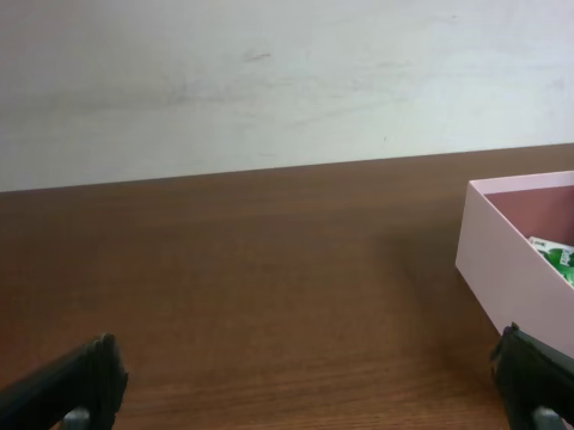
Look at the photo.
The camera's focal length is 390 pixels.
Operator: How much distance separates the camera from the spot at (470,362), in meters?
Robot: Estimated at 0.271 m.
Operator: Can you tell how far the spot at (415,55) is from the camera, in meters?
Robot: 0.544 m from the camera.
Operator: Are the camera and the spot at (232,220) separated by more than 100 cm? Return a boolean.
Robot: false
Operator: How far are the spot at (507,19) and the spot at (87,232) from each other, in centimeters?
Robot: They're about 63.6 cm apart.
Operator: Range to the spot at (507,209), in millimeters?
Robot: Approximately 337 mm.
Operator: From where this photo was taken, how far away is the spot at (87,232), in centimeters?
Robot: I'd estimate 52.2 cm.
